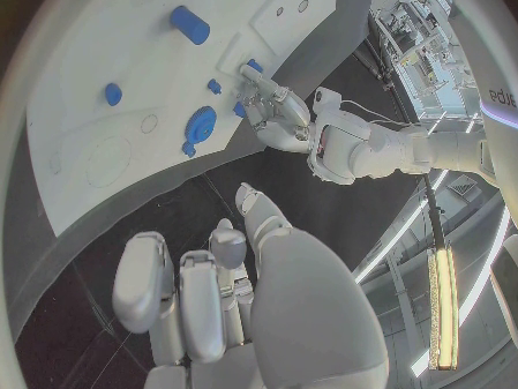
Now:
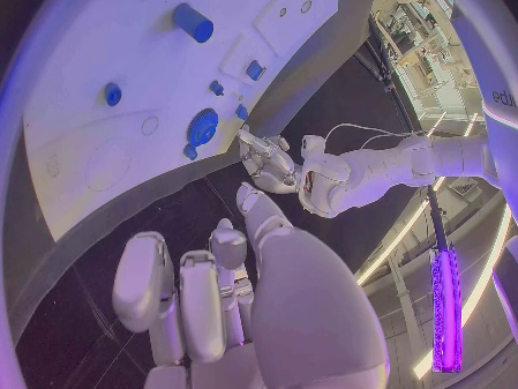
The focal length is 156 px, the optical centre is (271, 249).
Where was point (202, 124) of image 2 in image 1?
[200, 121]
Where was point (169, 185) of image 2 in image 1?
[167, 181]
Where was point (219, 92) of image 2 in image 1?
[217, 91]
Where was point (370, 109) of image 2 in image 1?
[369, 107]
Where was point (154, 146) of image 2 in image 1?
[153, 143]
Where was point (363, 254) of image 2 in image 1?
[362, 252]
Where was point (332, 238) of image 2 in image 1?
[331, 235]
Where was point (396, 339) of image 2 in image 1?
[394, 338]
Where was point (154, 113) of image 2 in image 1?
[153, 112]
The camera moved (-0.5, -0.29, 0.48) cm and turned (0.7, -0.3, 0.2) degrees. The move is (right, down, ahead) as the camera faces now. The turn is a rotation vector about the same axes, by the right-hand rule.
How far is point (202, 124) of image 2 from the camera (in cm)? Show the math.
Same point in image 1: (200, 121)
Lens distortion: too large to triangulate
Depth by eye ≈ 20.5 cm
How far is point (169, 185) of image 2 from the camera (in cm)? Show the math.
Same point in image 1: (167, 181)
Lens distortion: too large to triangulate
Depth by eye ≈ 27.8 cm
